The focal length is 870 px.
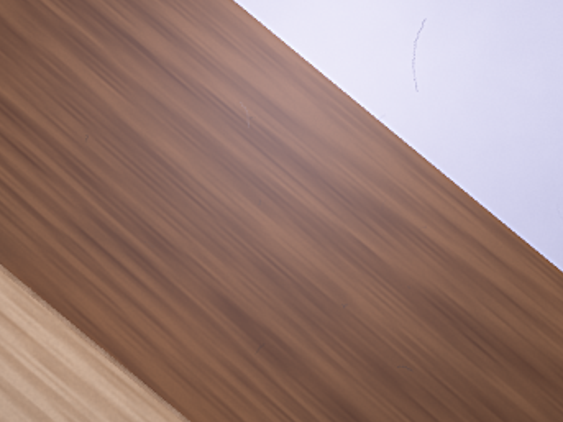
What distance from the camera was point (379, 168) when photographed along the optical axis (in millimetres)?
306

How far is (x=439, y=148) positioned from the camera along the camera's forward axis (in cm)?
30.9

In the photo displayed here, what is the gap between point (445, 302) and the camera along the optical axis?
29.3cm

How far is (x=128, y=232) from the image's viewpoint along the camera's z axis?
0.978 ft

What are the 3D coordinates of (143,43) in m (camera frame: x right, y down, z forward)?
(-0.049, -0.060, 0.317)

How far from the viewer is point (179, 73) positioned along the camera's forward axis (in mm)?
314

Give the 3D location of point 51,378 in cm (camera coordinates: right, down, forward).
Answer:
(-5.8, 4.2, 22.8)

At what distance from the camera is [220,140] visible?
30.8cm

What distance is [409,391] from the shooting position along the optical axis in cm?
28.5

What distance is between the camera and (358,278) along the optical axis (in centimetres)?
29.5

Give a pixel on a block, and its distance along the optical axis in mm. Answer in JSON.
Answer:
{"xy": [35, 417], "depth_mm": 226}
